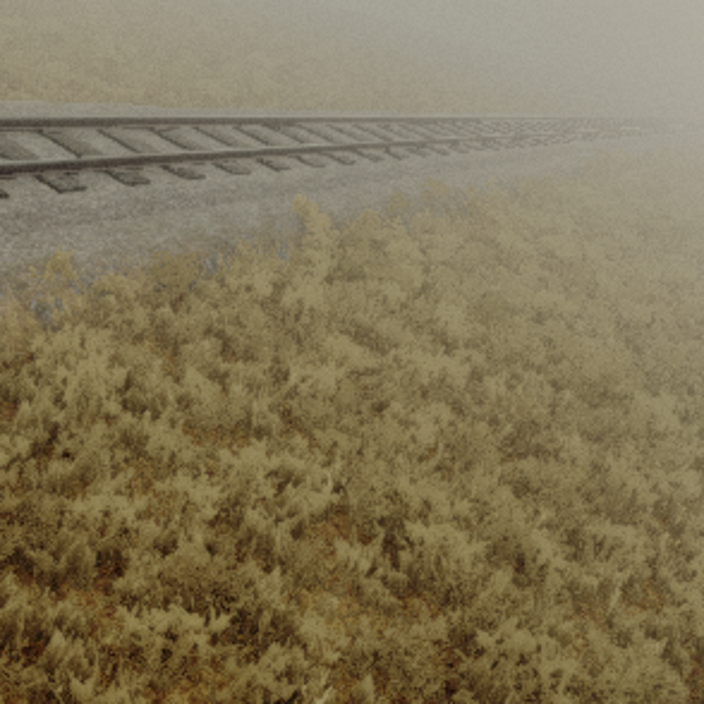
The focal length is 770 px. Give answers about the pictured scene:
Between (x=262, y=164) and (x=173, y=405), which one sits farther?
(x=262, y=164)

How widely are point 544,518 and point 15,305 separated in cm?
529

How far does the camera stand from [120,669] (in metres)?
4.80

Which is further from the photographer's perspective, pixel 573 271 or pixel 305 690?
pixel 573 271

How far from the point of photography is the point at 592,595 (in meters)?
7.09

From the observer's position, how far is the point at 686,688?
6.04 m

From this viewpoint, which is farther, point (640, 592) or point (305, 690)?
point (640, 592)

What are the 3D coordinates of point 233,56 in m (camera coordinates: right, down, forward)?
(-3.64, -9.07, 22.25)

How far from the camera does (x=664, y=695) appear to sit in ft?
19.4

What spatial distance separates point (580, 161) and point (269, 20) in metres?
17.7

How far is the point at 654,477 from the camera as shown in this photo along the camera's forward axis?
27.4 feet

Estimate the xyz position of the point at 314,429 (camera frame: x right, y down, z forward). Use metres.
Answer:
(-0.34, 0.65, 7.21)

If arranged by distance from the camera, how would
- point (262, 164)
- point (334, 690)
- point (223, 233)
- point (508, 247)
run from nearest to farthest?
point (334, 690)
point (223, 233)
point (262, 164)
point (508, 247)

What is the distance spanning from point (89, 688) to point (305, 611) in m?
1.95

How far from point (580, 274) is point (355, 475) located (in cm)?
806

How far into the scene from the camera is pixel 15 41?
16021 millimetres

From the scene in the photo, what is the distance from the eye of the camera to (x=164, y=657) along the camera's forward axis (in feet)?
16.5

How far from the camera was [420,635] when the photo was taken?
5.37 metres

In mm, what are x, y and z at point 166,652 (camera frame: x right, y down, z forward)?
(-1137, 1783, 5119)

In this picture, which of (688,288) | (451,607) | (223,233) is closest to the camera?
(451,607)

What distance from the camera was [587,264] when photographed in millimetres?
14144

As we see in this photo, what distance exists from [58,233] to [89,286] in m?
1.00
